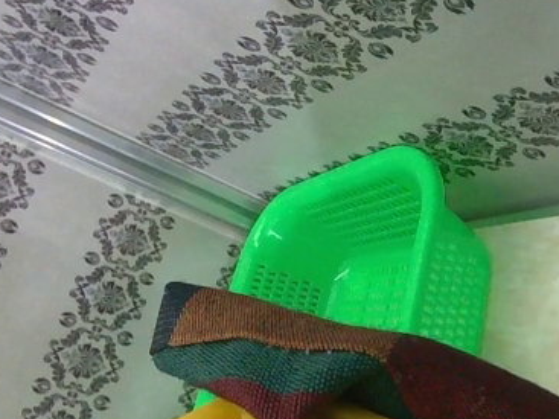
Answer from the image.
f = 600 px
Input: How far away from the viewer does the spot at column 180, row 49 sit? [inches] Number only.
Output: 15.6
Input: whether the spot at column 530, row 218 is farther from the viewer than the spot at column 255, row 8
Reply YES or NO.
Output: YES.
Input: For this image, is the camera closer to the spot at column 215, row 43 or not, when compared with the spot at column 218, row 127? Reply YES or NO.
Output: YES.
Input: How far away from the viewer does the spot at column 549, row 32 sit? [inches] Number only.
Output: 11.3
